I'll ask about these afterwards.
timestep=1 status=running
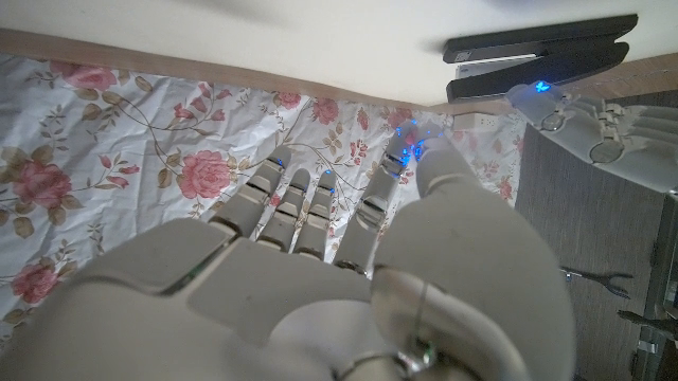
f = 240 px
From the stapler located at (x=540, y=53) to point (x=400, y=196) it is 16.6 in.
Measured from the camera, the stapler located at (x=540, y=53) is 9.5 in away.
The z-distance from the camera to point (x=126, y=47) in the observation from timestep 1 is 9.5 in.
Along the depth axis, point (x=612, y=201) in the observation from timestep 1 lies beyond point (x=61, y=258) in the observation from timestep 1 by 43.2 in.
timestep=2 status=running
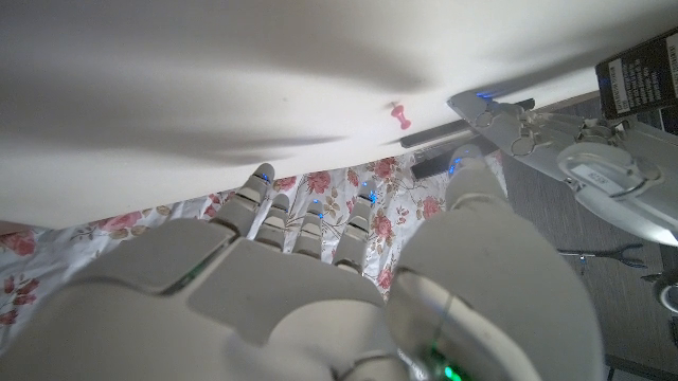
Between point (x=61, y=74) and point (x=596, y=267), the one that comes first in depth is point (x=61, y=74).
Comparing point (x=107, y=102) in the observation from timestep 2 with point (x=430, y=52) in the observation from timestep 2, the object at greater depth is point (x=430, y=52) in the observation from timestep 2.
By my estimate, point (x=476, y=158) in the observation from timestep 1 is 32.9 in from the camera.
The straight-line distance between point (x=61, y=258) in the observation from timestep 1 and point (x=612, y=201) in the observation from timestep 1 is 92.1 in.
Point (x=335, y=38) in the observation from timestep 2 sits 3.0 in from the camera.
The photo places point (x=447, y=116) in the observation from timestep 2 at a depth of 10.1 in.
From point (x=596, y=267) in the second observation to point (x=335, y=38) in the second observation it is 91.1 in.
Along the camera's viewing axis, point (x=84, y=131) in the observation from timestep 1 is 13.6 in out.
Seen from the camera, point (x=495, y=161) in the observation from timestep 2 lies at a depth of 37.3 in.
